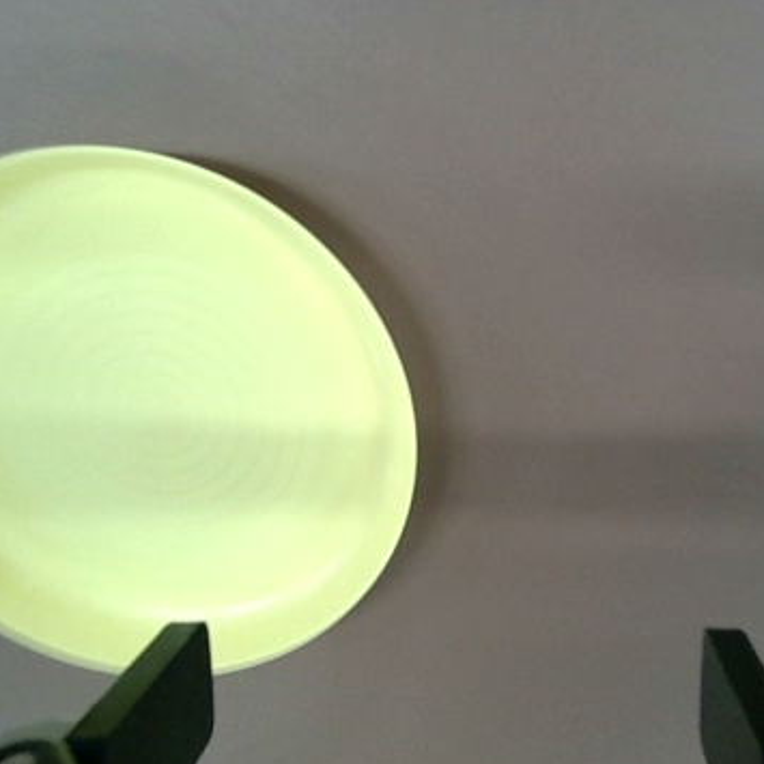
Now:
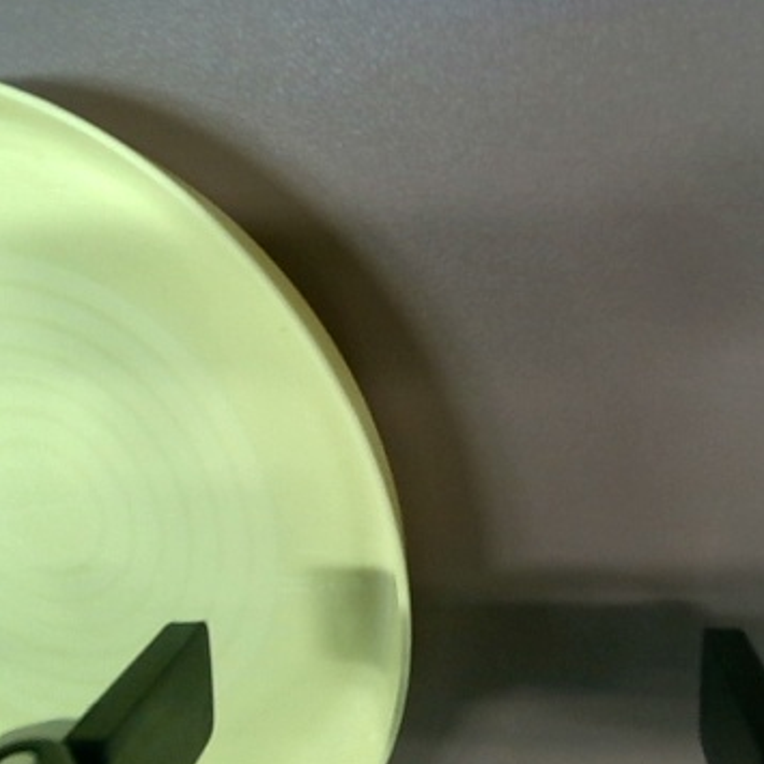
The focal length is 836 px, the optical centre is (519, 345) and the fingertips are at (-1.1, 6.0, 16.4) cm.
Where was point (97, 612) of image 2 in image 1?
[189, 480]
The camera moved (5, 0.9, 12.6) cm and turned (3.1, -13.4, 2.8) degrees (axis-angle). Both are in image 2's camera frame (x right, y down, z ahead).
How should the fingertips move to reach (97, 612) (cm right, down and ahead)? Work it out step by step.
In image 1: (189, 480)
Lens distortion: small
With the camera's turn undone = (189, 480) rotated by (-3.1, 13.4, -2.8) degrees = (405, 528)
Parallax in x = 405 - 97 = 308 px
Pixels from centre = 405 - 519 = -114 px
Depth = (focal length × move right - pixels from centre × move ahead) / parallax = (836 × 5 - (-114) × 12.6) / 308 = (4180 - (-1436.4)) / 308 = 5616.4 / 308 = 18.2 cm
Right of the camera = (x - centre x) × depth / focal length = (97 - 519) × 18.2 / 836 = -9.2 cm
Down from the camera = (y - centre y) × depth / focal length = (612 - 345) × 18.2 / 836 = 5.8 cm
From the fingertips = (right, down, depth) - fingertips = (-9.2, 5.8, 18.2) - (-1.1, 6.0, 16.4) = (-8.1, -0.2, 1.8) cm
Would closing now pinch that exact spot? no
